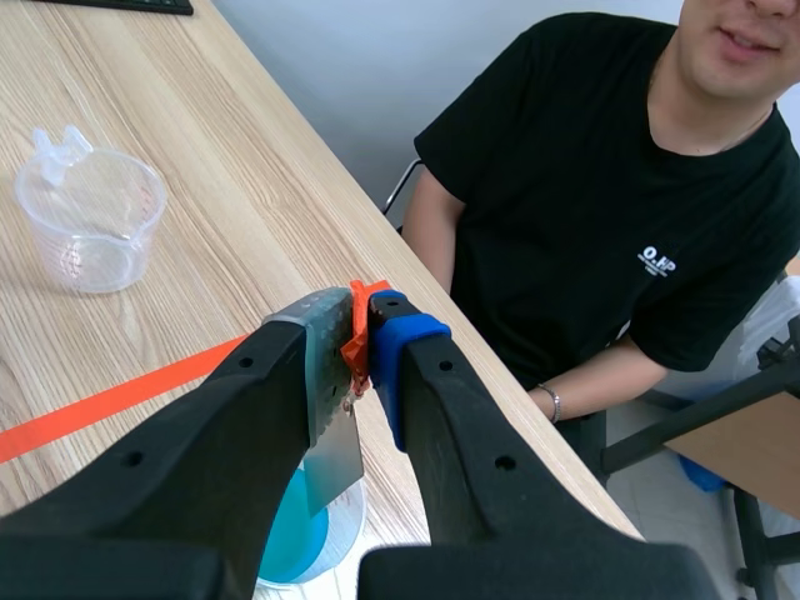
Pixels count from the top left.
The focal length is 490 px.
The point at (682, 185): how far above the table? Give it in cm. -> about 19.0 cm
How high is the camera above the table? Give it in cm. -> about 39.1 cm
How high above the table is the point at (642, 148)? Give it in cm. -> about 19.5 cm
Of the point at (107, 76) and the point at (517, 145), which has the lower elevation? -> the point at (107, 76)
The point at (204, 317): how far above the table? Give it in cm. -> about 0.0 cm
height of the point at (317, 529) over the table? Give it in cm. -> about 2.9 cm
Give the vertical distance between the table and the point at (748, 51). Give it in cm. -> about 33.3 cm
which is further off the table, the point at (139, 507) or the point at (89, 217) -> the point at (139, 507)
